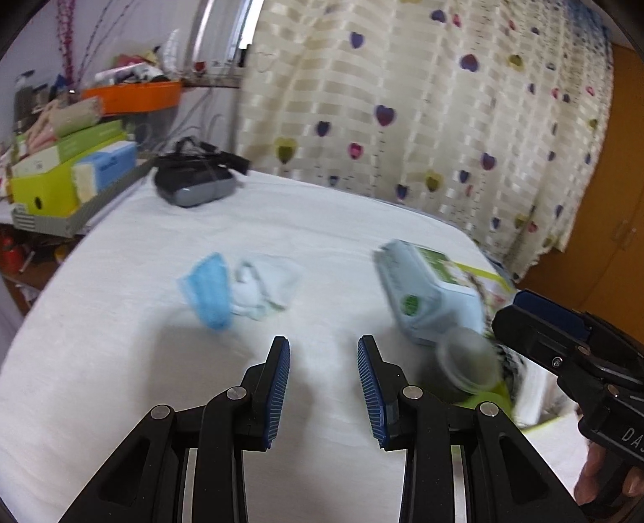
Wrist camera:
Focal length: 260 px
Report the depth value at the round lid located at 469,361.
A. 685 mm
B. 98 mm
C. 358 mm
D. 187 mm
D. 187 mm

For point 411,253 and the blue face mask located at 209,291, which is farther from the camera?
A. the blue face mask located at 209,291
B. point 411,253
B. point 411,253

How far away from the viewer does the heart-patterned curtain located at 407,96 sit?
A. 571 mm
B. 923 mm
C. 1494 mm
A. 571 mm

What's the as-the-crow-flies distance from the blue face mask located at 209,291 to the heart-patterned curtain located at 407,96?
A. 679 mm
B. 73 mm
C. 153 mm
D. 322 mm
A. 679 mm

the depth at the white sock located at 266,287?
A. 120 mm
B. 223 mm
B. 223 mm

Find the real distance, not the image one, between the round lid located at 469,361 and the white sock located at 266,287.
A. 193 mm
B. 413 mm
A. 193 mm

